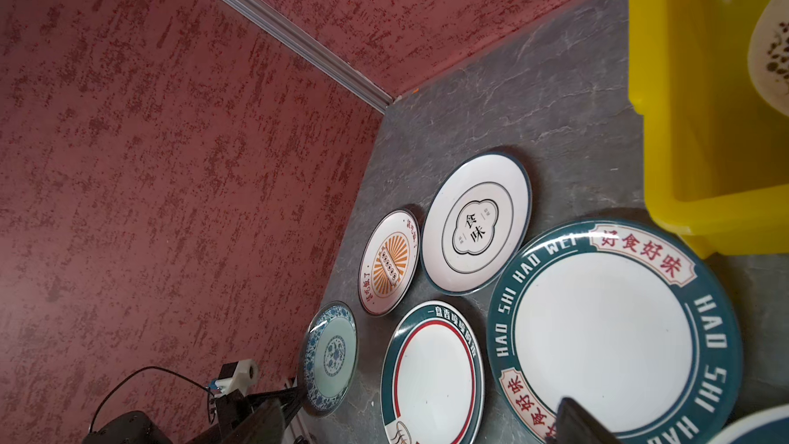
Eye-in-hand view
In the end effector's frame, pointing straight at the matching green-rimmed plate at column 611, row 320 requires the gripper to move down.
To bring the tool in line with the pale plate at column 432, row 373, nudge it right.
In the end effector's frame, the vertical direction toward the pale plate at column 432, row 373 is down.
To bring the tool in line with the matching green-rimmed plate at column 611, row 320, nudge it right.
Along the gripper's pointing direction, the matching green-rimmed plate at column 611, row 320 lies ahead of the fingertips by 12.3 centimetres.
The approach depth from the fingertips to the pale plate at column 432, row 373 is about 20.5 centimetres.
